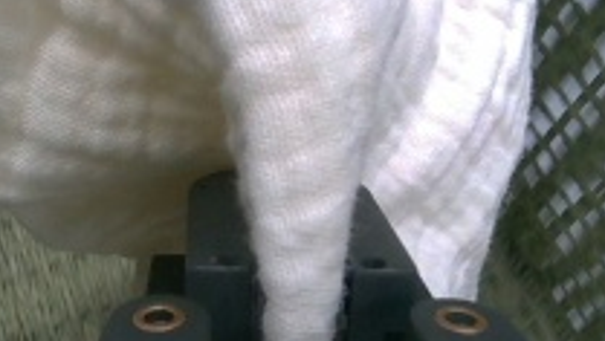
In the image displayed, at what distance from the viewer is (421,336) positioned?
0.244ft

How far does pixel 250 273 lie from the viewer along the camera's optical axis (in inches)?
3.24

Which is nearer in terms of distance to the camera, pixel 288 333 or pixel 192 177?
pixel 288 333

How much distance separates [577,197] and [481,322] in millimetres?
157

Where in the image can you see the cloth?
(169, 82)

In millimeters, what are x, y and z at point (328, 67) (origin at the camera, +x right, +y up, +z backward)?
(3, 13, -86)

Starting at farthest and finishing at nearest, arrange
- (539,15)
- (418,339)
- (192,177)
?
(539,15) > (192,177) > (418,339)

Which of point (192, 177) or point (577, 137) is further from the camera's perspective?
point (577, 137)

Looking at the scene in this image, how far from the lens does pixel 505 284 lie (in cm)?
25.5

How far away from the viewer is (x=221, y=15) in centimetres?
8.3

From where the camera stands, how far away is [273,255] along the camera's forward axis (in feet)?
0.275

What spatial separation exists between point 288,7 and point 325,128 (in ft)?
0.054

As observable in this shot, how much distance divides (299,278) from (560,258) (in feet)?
0.588

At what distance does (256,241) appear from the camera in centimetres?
8.6

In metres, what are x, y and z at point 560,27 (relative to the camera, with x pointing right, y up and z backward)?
(0.076, 0.042, -0.203)

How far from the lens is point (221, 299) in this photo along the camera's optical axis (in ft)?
0.265

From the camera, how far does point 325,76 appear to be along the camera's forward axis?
8.6cm
